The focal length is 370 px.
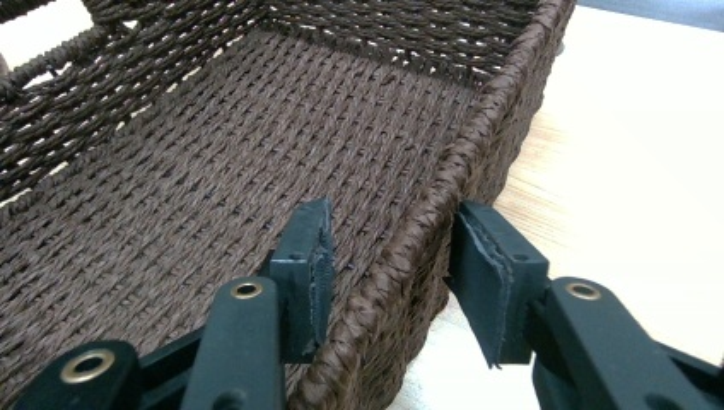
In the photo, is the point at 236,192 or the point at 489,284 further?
the point at 236,192

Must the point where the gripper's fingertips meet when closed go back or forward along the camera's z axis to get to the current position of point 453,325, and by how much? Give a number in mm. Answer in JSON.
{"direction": "forward", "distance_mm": 75}

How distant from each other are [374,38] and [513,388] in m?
0.252

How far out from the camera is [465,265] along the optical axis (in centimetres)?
8.8

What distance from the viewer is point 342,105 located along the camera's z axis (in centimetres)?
26.5

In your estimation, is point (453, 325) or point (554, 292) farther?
point (453, 325)

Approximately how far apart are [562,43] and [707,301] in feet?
0.770

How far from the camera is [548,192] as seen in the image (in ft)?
0.768

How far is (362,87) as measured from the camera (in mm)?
274

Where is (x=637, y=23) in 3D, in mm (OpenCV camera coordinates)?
(254, -167, 339)

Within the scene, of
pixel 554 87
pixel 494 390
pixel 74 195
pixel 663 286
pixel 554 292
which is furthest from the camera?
pixel 554 87

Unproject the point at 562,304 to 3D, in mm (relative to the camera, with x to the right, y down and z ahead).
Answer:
(34, 17, 63)

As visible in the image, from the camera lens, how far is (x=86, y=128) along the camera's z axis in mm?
251

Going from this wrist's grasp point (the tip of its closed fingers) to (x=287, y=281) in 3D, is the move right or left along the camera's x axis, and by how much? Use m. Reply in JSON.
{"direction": "left", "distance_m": 0.023}

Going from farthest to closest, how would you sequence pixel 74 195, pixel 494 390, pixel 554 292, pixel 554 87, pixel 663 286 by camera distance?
pixel 554 87, pixel 74 195, pixel 663 286, pixel 494 390, pixel 554 292

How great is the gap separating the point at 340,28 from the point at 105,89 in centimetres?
17.8

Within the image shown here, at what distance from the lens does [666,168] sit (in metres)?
0.242

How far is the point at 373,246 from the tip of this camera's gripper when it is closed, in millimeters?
86

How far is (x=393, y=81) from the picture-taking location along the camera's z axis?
0.277m

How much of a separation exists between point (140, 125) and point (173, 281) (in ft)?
0.450

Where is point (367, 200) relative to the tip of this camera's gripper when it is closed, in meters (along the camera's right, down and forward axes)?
(-0.005, -0.009, 0.103)

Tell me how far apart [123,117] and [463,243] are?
0.276 m

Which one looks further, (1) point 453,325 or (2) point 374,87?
(2) point 374,87

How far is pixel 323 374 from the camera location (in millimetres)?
65

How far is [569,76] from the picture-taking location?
300 mm

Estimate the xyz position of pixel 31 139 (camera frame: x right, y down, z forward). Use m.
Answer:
(-0.206, -0.041, 0.230)

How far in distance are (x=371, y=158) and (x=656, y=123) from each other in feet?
0.693
